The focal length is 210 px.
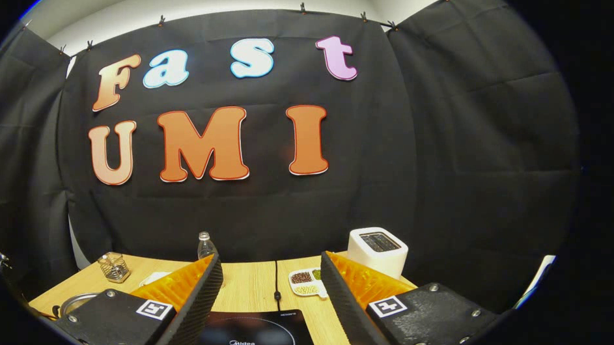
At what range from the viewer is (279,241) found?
744mm

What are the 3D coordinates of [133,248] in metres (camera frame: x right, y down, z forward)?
(-0.721, 0.396, 0.607)

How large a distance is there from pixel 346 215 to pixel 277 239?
286mm

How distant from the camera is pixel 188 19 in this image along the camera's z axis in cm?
62.7

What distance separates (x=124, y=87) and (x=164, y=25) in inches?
16.76

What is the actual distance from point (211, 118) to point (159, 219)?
1.627ft

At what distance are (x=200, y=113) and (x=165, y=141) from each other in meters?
0.18

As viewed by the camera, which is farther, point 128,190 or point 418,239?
point 418,239

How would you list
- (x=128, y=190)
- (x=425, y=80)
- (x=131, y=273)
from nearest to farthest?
1. (x=131, y=273)
2. (x=128, y=190)
3. (x=425, y=80)

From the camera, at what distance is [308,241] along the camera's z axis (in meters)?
0.77

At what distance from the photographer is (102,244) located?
55.3 centimetres

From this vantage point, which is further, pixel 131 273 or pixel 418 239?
pixel 418 239

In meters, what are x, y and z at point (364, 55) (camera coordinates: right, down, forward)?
(0.316, -0.640, 0.848)

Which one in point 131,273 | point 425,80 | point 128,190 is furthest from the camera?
point 425,80

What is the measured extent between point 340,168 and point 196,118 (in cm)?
58.8

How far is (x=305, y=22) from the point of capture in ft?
2.55

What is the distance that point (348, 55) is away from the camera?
0.82 meters

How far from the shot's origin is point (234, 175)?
0.70m

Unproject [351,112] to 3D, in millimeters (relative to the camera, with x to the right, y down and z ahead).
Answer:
(190, -276, 815)

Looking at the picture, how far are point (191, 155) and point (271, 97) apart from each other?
0.39 meters

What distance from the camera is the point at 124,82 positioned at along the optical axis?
55.4 cm

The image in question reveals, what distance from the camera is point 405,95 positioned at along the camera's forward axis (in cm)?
88.9

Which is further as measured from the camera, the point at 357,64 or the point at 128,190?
the point at 357,64
